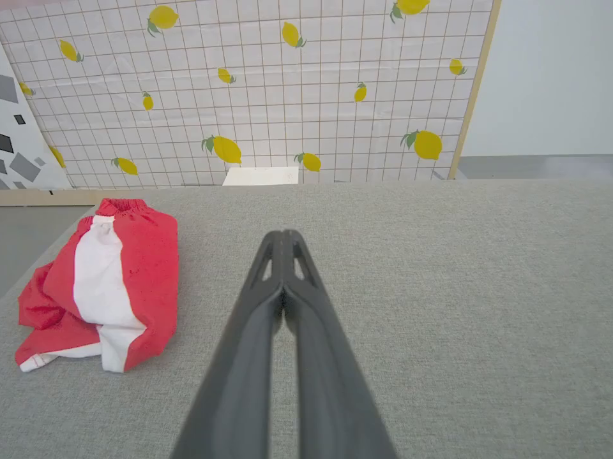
<question>Roughly how far is the spot at (32,63) from the spot at (373,247) in the actual scene in centimeters?</question>
<answer>around 103.1 cm</answer>
<question>Estimate how far the spot at (585,131) lies from the spot at (209,198) in the physical scene. Answer in centimeters.</question>
<answer>around 130.5 cm</answer>
<question>distance the spot at (500,62) and the spot at (230,71)
Answer in centimeters.</question>
<answer>around 80.5 cm</answer>
<question>Relative to the camera, is the spot at (500,62) farther off than the spot at (559,417)?</question>
<answer>yep</answer>
<question>Compared to the spot at (32,63), how much farther from the lens is the spot at (585,131) in centimeters?</question>
<answer>around 36.6 cm</answer>
